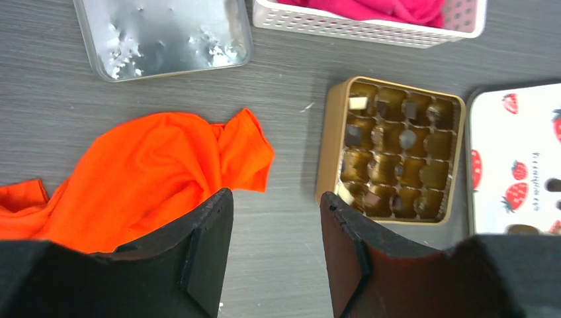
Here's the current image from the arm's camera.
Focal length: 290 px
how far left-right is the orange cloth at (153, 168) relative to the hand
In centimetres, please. Left 14.6 centimeters
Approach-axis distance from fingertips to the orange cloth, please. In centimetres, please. 12.4 centimeters
